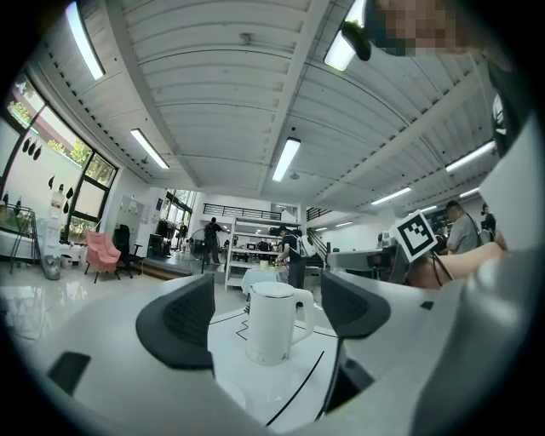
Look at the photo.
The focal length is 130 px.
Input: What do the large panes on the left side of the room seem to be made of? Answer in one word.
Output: Glass
Input: distance from the surface at (228, 165) to the kettle located at (271, 324)? I need it in metres.
Output: 3.07 m
Input: What's the range from the camera to the surface at (228, 165)? I need it in metres.
Output: 2.81 m
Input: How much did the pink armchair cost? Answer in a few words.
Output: Can't tell from the photo.
Input: Tell me how far into the scene the kettle located at (271, 324) sits, measured from the camera. I need it in metres.
Output: 0.28 m
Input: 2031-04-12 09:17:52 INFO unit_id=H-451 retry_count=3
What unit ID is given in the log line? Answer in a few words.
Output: H-451
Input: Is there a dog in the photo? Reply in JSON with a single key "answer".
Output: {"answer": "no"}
